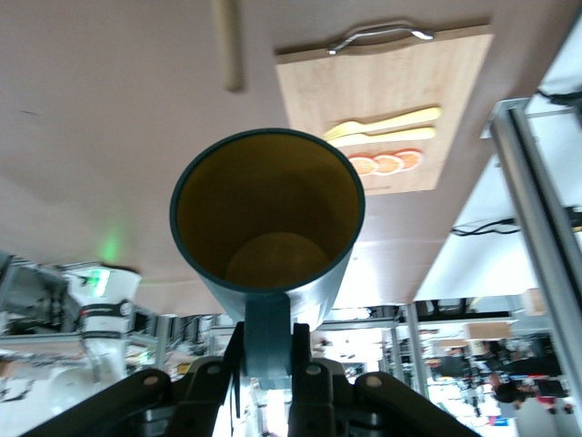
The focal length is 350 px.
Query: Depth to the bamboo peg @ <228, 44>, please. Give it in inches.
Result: 16
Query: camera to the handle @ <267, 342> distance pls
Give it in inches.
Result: 5
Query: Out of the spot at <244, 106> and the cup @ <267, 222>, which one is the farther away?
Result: spot at <244, 106>
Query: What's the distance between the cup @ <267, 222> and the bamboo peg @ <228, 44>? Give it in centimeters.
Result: 29
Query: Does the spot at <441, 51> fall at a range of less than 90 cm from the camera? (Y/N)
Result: Y
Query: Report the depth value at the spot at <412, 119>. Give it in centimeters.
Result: 48
